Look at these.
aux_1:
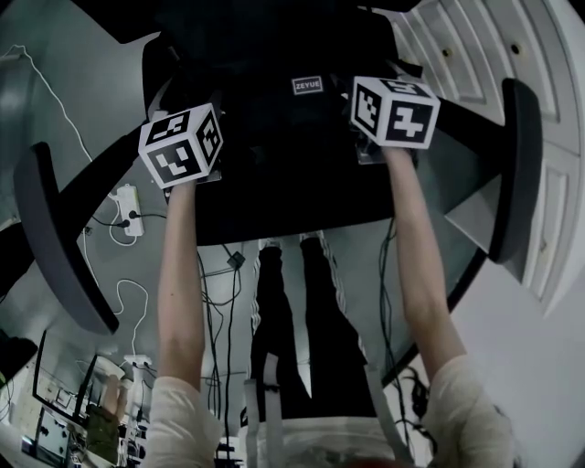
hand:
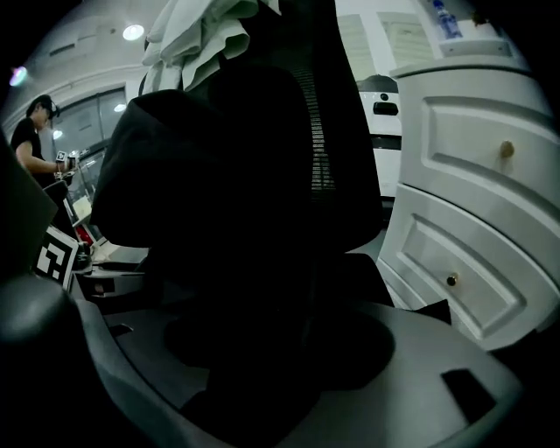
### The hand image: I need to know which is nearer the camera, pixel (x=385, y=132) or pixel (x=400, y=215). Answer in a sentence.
Of pixel (x=385, y=132) and pixel (x=400, y=215), the one in front from the camera's view is pixel (x=400, y=215).

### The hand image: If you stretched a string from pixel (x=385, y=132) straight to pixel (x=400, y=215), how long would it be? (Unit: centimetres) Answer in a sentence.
The direct distance between pixel (x=385, y=132) and pixel (x=400, y=215) works out to 71.8 centimeters.

